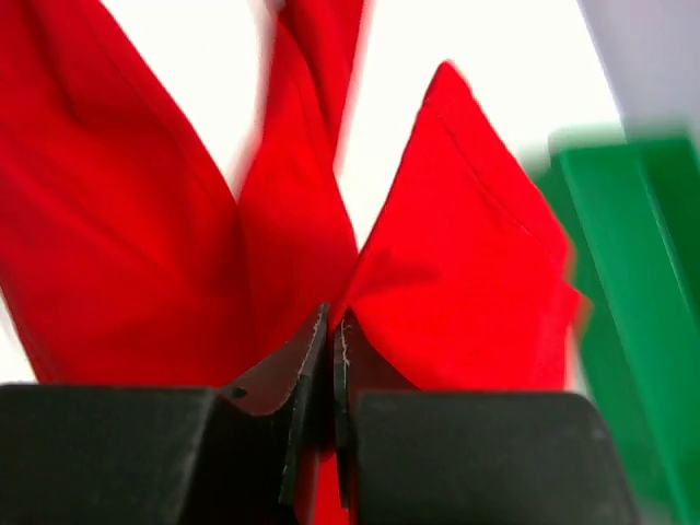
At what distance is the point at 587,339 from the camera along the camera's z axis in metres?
0.423

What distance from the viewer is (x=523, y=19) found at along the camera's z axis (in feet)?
1.540

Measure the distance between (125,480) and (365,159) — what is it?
0.345m

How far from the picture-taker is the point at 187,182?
0.287 meters

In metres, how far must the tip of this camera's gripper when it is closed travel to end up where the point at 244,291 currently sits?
0.161

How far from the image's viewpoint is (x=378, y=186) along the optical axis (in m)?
0.356

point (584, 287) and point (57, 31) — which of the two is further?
point (584, 287)

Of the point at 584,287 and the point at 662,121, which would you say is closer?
the point at 584,287

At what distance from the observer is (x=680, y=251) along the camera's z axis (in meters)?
0.498

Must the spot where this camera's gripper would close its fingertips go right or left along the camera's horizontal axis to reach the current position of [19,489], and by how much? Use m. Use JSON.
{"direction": "left", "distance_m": 0.017}

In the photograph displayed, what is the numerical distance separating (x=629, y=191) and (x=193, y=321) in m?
0.484

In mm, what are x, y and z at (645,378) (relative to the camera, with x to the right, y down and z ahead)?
(303, 113, 434)

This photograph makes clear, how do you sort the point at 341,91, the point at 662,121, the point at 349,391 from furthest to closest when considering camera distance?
the point at 662,121 → the point at 341,91 → the point at 349,391

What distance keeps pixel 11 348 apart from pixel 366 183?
0.860 feet

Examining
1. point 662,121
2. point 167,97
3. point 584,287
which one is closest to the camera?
point 167,97

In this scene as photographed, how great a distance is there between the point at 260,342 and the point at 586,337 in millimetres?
326

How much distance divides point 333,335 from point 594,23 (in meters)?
0.599

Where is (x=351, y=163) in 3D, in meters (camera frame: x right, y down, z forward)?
(0.001, -0.086, 0.350)

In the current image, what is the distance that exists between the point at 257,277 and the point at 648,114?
53.0 cm

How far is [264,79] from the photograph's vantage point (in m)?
0.335

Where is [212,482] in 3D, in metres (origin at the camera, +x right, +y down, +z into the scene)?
(-0.010, 0.016, 0.031)

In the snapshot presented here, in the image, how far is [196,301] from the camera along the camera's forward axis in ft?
0.916

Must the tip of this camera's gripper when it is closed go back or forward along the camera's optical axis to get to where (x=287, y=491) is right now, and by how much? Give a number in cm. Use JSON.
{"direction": "back", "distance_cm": 8.7}

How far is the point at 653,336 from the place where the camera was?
0.453 m

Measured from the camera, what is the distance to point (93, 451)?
0.103 ft

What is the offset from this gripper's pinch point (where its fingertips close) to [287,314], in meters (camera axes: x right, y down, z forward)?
(-0.037, 0.014, 0.143)

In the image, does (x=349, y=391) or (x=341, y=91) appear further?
(x=341, y=91)
